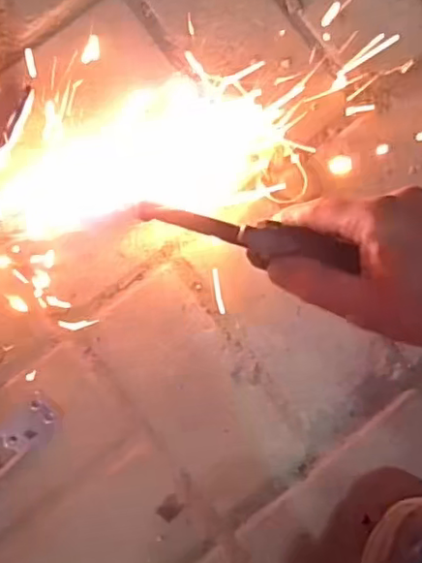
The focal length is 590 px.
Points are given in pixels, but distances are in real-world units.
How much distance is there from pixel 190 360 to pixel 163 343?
26 millimetres

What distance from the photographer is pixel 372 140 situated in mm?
498

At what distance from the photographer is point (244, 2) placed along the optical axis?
0.476 meters

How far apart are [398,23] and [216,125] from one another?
0.582ft

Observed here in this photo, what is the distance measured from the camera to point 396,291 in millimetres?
307

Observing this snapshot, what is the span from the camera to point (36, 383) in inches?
17.56

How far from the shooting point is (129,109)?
1.477 ft

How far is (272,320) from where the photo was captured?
47.9 centimetres

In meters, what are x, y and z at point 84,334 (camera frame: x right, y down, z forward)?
(-0.100, 0.042, 0.453)

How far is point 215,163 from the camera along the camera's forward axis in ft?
1.551

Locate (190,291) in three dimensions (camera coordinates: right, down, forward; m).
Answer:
(-0.018, 0.007, 0.470)

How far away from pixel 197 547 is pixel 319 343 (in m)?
0.186

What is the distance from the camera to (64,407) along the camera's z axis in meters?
0.450

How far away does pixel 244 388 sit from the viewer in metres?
0.478

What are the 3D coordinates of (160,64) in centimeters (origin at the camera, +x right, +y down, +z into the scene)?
(-4.1, -17.2, 45.7)

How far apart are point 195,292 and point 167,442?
12.0cm

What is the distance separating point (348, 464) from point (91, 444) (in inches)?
8.16

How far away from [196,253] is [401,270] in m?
0.194
